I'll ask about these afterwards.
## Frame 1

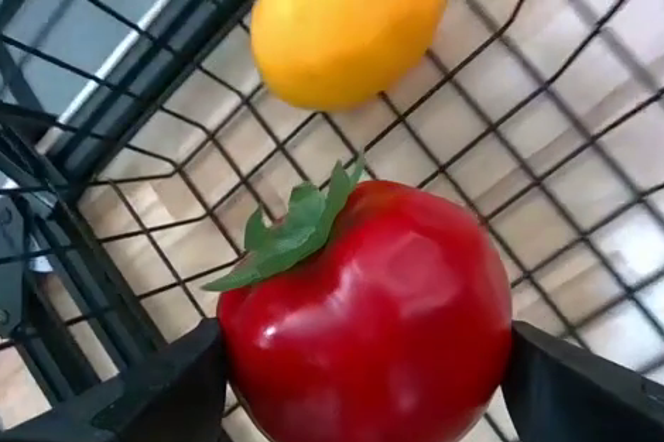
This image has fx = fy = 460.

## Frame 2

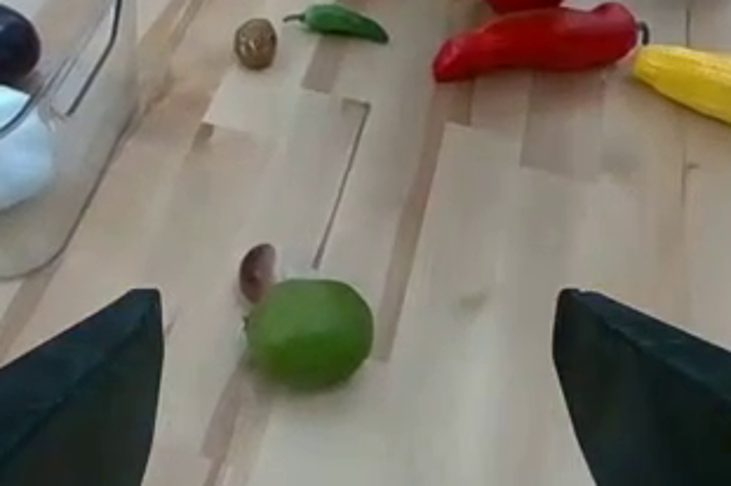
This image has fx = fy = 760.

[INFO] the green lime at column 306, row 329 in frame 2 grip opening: 53 mm
